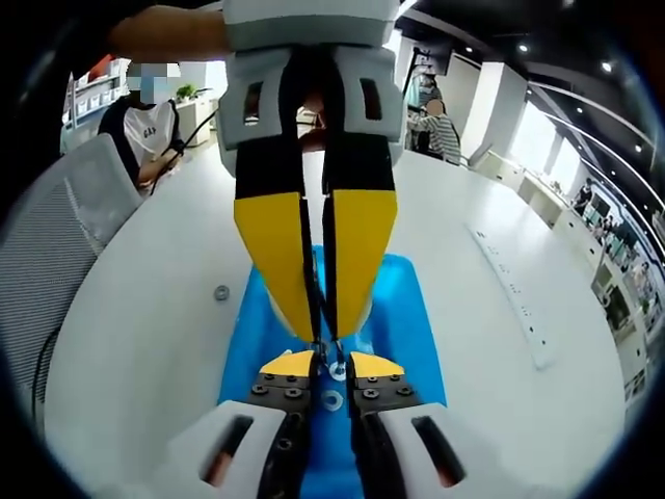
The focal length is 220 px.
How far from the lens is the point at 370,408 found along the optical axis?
0.062 metres

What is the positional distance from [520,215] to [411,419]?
0.750m

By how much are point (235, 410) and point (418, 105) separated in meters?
2.003

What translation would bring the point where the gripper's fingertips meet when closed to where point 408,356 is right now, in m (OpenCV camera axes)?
(0.049, 0.012, 0.014)

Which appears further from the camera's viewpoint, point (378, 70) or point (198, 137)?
point (198, 137)

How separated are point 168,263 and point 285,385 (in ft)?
0.667

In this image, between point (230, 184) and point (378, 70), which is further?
point (230, 184)

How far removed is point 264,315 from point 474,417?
0.204 m

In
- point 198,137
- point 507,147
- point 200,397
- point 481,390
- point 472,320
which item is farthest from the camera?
point 507,147

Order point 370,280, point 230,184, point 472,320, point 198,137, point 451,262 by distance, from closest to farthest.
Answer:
1. point 370,280
2. point 472,320
3. point 451,262
4. point 230,184
5. point 198,137

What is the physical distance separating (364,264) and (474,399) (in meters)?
0.186

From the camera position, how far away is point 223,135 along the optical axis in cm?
6.4

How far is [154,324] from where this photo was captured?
13.9 centimetres

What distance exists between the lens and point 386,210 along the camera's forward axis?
0.066 meters

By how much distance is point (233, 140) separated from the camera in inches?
2.52

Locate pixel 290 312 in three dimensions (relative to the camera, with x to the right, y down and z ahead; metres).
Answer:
(-0.013, 0.018, 0.064)

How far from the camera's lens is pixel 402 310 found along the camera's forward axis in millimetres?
165

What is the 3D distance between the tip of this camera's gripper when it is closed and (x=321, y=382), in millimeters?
35

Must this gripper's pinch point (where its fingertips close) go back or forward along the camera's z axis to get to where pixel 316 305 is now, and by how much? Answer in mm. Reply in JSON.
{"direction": "back", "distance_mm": 58}

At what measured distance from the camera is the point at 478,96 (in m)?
2.654

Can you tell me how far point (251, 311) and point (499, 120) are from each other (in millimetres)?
4580

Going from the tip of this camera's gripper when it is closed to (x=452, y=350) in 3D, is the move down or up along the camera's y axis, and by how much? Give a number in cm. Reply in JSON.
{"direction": "down", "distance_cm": 3.0}

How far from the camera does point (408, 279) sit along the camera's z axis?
16.6cm

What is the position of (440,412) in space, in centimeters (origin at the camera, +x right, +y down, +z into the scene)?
(3.4, 5.1, 5.1)

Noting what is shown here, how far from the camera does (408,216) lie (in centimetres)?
33.4

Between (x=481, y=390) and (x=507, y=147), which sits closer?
(x=481, y=390)

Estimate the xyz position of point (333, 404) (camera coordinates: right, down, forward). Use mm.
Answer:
(-1, 104, 126)
